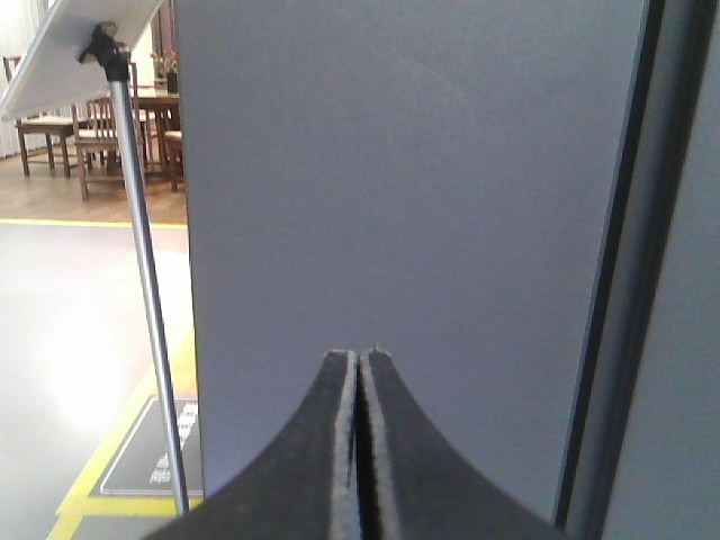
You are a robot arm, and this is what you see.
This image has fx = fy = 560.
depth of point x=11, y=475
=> 141.4 centimeters
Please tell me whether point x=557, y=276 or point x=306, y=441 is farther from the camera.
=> point x=557, y=276
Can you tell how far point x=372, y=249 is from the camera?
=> 50.9 centimeters
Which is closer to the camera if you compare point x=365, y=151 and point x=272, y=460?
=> point x=272, y=460
